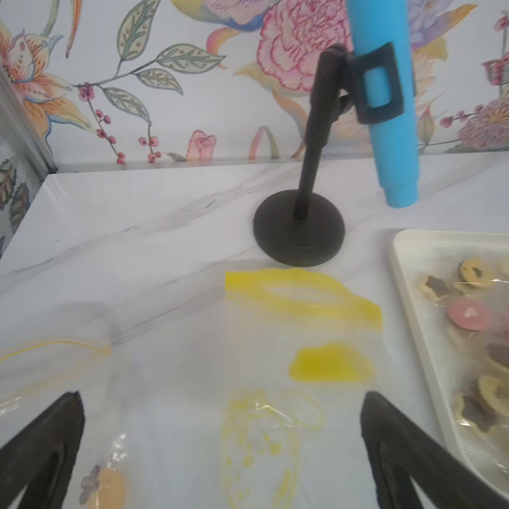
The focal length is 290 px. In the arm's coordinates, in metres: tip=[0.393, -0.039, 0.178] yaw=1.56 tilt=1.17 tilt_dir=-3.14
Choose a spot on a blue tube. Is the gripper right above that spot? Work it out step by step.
Blue tube: pixel (377, 18)
Going straight down, the gripper lands at: (232, 464)
Gap right in the image ~ 0.101 m
Gap up in the image ~ 0.194 m
Image right, in the arm's axes = (cos(yaw), sin(yaw)) = (cos(1.56), sin(1.56)) = (0.011, 1.000)
Image up, in the arm's axes = (-sin(yaw), cos(yaw)) = (-1.000, 0.011)
Move = gap right * image right + gap up * image up = 0.101 * (0.011, 1.000) + 0.194 * (-1.000, 0.011) = (-0.193, 0.103) m
New position = tip + move = (0.393, -0.039) + (-0.193, 0.103) = (0.200, 0.064) m
Length of the move = sqrt((-0.193)**2 + 0.103**2) = 0.219 m
Lined up (within 0.02 m)? 0.219 >= 0.02, so no
